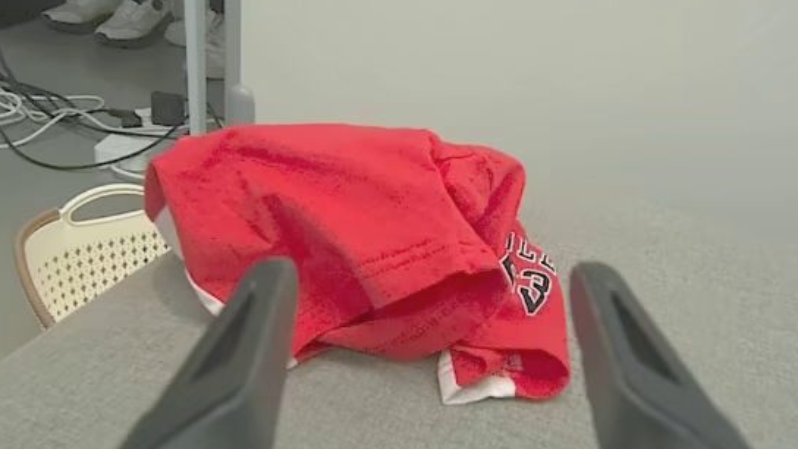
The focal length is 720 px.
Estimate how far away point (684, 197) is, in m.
0.82
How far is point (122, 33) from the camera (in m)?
1.89
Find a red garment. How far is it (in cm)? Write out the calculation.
Pixel: (380, 206)
Opposite edges: (357, 126), (357, 349)
Span in the image = 349 − 126 = 223 px
Physical span ≈ 10.0 cm
Depth = focal length × physical span ÷ span in the image = 720 × 10.0 ÷ 223 = 32.3 cm
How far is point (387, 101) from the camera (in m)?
0.94
